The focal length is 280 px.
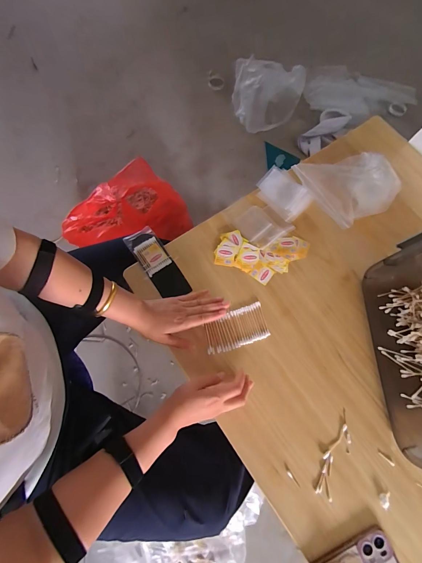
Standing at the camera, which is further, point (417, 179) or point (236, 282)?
point (417, 179)

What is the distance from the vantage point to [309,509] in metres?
0.482

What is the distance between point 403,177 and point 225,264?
1.677 feet

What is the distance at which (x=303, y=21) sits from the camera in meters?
1.355

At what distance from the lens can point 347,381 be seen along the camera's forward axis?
54.0 centimetres

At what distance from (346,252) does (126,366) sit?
837 millimetres

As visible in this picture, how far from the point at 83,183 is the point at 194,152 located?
0.548 meters

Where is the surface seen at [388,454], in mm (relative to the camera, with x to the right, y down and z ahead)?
(331, 323, 512)

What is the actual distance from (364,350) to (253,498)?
0.639 meters

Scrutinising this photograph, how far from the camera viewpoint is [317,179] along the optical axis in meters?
0.603

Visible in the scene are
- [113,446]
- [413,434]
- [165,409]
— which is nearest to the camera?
[113,446]

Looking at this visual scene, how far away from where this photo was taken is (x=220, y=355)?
1.802 feet

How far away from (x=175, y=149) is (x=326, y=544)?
4.651ft

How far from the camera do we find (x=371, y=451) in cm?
51.4

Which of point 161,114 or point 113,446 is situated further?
point 161,114

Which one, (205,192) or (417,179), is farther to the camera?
(205,192)

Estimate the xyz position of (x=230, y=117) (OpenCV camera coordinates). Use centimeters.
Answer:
(9.4, -79.3, 133.0)

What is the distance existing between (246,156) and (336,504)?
131.2 centimetres

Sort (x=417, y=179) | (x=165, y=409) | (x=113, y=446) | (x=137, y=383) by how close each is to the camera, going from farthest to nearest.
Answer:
(x=137, y=383) → (x=417, y=179) → (x=165, y=409) → (x=113, y=446)

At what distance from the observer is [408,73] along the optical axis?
1734 millimetres

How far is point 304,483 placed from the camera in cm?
49.4

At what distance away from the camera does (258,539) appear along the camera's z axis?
3.076 ft

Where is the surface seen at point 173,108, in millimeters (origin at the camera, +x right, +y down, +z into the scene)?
(-189, -859, 1369)
